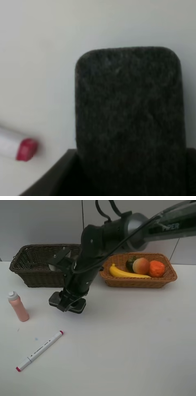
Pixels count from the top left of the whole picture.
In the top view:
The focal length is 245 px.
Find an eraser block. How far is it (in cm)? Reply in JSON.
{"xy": [128, 106], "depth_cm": 11.0}
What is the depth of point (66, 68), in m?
0.147
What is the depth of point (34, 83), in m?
0.148
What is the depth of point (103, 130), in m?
0.110
